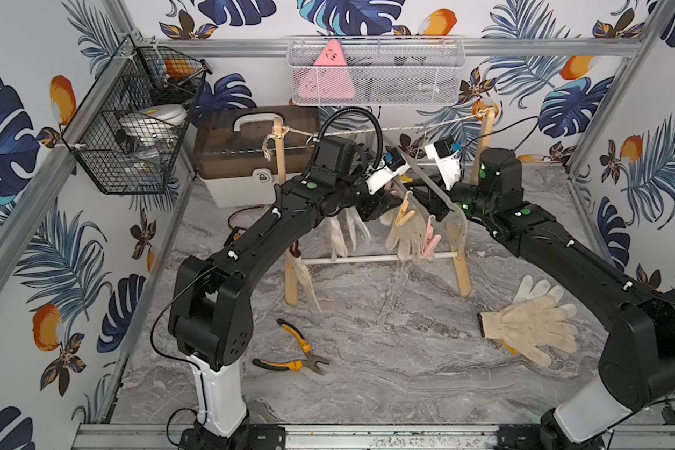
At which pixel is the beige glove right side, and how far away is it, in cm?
(531, 326), 90.4 cm
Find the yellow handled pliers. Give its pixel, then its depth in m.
(309, 359), 0.858 m
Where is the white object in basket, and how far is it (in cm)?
(156, 123), 81.1 cm
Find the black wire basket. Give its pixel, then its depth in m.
(127, 136), 0.846 m
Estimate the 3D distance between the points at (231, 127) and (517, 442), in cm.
94.4
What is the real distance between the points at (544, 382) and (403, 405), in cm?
30.2
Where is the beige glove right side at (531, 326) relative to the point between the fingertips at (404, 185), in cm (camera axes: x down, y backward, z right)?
31.1, -9.6, 29.5
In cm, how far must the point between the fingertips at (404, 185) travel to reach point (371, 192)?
8.5
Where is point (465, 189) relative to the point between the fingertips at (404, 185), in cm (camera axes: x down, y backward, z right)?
1.3, 8.7, 9.9
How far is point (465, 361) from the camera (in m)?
0.869
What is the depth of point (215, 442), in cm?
64.4
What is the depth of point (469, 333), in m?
0.909
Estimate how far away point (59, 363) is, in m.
0.734
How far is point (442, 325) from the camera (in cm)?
92.4
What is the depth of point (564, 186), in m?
1.208
